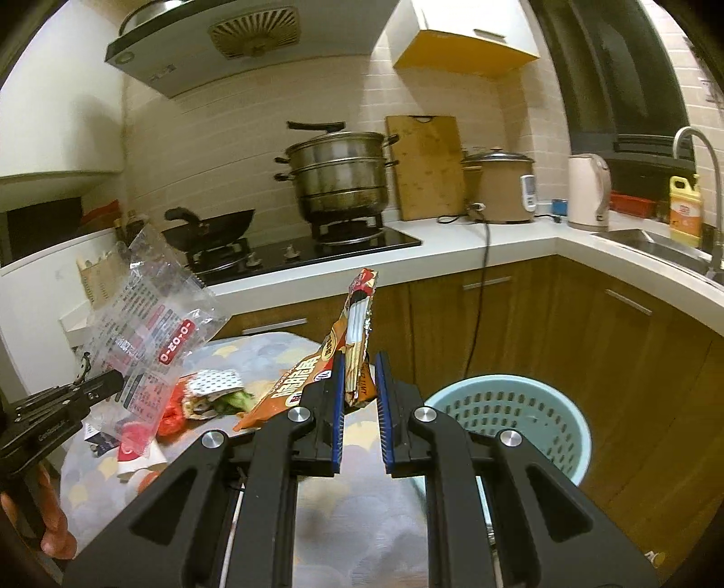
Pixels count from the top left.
depth of the point at (x=440, y=271) (centimetres) = 58.8
depth of the point at (x=142, y=342) (centimetres) = 17.2
depth of the point at (x=225, y=211) (centimetres) = 99.8
depth of the point at (x=156, y=353) (centimetres) = 17.9
depth of the point at (x=488, y=184) (centimetres) = 78.8
depth of the point at (x=487, y=421) (centimetres) = 44.3
real distance the point at (x=168, y=264) to the point at (x=487, y=421) (centimetres) = 53.8
distance camera to the point at (x=168, y=264) (centimetres) = 19.6
